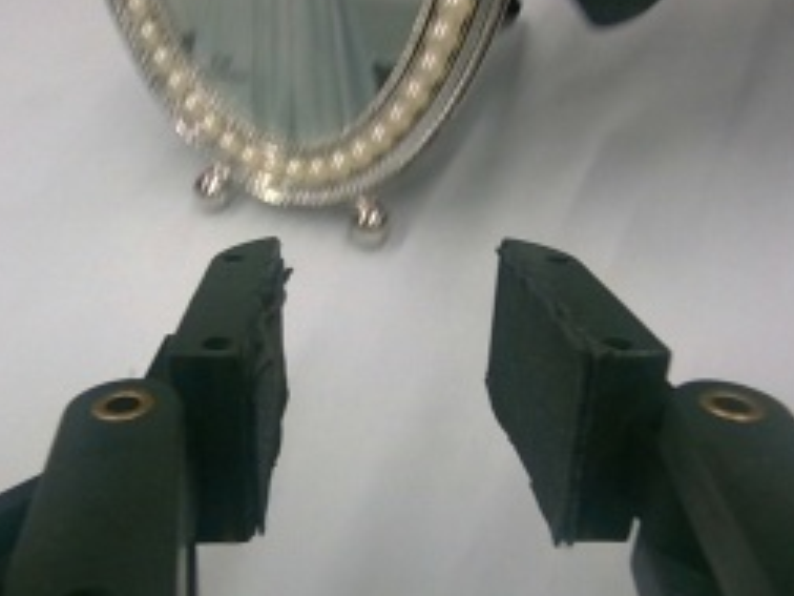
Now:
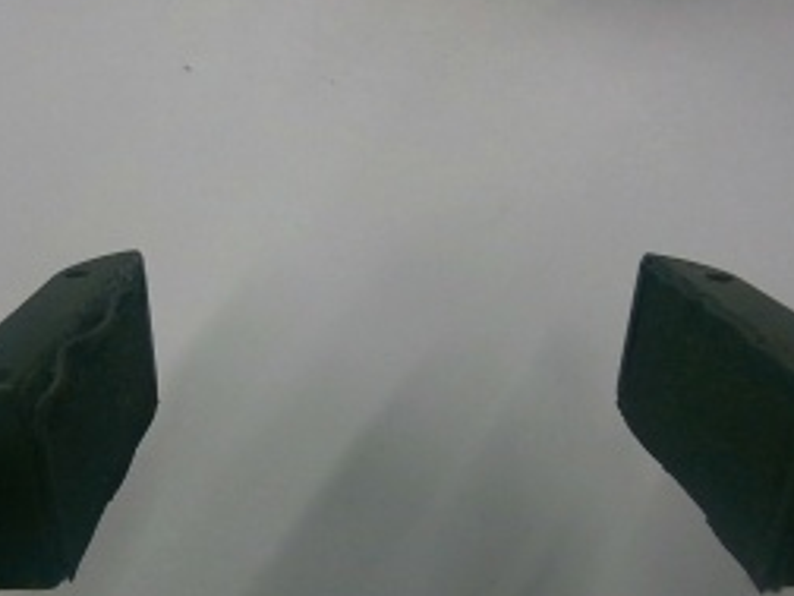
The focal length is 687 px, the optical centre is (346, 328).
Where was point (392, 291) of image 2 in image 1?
out of view
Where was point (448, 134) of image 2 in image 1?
[411, 451]
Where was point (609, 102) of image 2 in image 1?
hidden
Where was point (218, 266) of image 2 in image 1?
out of view
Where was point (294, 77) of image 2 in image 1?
hidden
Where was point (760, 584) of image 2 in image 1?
on the gripper
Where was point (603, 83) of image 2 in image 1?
hidden
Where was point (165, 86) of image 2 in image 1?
hidden
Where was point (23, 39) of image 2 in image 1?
out of view
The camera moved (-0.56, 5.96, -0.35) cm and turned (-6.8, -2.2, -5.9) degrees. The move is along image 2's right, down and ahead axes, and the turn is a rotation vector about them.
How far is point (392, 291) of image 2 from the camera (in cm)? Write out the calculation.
In image 1: out of view, so can't triangulate
Depth by eye ≈ 14.8 cm
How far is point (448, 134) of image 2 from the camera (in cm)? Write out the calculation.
In image 1: (411, 451)
Lens distortion: small
Without the rotation = (411, 451) rotated by (6.8, 2.2, 5.9) degrees = (428, 376)
Parallax in y = 376 − 134 = 242 px
Pixels from centre = 376 − 328 = 48 px
Depth = (focal length × move down − pixels from centre × move ahead) ÷ parallax = (687 × 5.96 − 48 × (-0.35)) ÷ 242 = (4094.52 − (-16.8)) ÷ 242 = 4111.32 ÷ 242 = 17.0 cm
